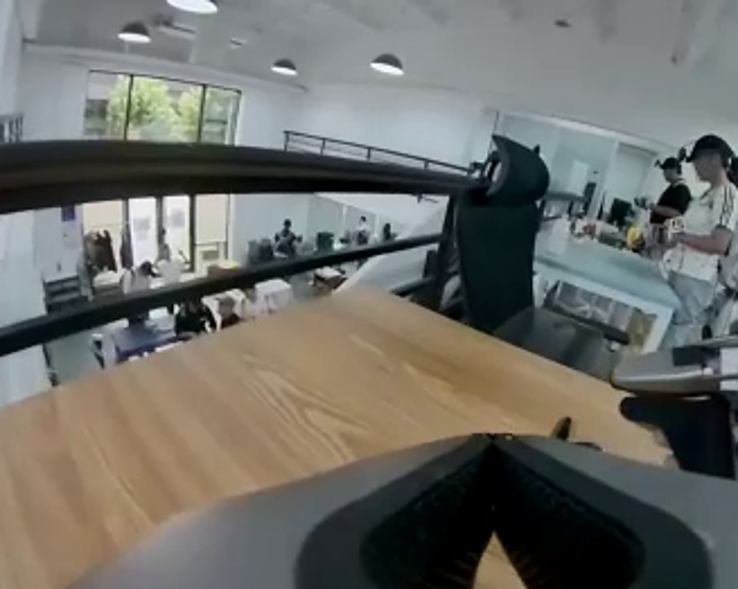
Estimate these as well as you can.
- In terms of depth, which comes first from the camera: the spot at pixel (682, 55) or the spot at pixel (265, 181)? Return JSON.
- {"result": "spot at pixel (265, 181)"}
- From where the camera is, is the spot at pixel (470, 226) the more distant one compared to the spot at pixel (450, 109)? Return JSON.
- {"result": false}
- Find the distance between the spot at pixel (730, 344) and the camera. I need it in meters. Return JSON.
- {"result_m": 0.15}
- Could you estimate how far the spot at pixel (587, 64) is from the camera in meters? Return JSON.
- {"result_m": 4.02}
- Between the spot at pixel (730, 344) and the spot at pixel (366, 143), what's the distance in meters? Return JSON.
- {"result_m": 7.41}
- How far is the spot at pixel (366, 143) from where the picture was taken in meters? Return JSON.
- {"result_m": 6.85}
